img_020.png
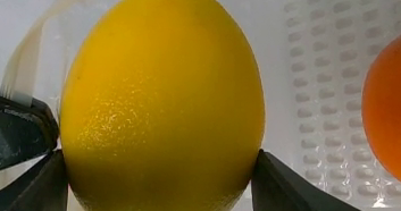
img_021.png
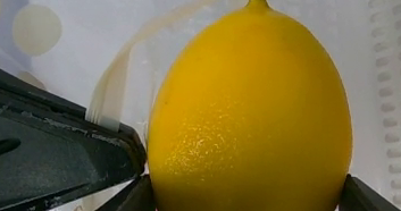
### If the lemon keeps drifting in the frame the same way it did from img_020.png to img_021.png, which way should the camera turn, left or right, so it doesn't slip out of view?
Right.

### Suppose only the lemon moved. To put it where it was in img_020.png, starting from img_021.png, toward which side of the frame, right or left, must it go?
Left.

